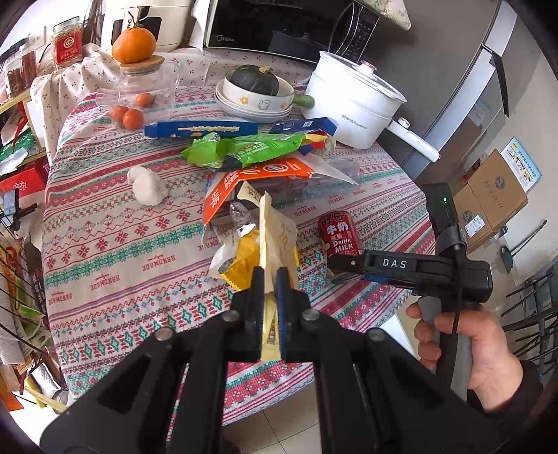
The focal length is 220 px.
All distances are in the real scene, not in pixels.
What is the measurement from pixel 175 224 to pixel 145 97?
31.9 cm

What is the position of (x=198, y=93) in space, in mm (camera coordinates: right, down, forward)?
(-172, -306, 434)

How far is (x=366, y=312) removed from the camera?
0.25m

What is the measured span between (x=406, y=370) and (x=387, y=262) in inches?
5.03

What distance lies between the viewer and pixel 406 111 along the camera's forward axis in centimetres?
55.3

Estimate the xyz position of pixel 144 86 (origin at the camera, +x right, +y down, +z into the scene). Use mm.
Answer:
(-220, -233, 273)

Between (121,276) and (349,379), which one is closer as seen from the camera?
(349,379)

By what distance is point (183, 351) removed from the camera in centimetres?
6.3

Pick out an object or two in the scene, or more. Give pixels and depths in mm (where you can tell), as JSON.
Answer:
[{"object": "white pot", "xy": [352, 105], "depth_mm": 375}, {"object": "pale yellow snack bag", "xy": [276, 238]}, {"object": "green bag", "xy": [244, 150], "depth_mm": 202}, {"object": "round table", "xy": [105, 251], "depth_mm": 195}, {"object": "dark squash", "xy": [255, 88], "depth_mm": 343}, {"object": "orange wrapper", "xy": [250, 175], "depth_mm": 189}]

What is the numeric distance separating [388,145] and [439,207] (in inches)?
24.99

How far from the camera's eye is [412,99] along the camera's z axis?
514 mm

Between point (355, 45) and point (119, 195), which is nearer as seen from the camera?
point (119, 195)

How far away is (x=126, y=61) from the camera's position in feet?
0.73

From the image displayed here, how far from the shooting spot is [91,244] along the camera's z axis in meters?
0.19

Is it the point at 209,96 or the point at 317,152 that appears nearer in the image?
the point at 317,152

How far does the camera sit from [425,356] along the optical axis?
125 millimetres

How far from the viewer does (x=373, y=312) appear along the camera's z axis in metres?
0.25

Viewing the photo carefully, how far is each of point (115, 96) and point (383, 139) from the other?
2.650 ft
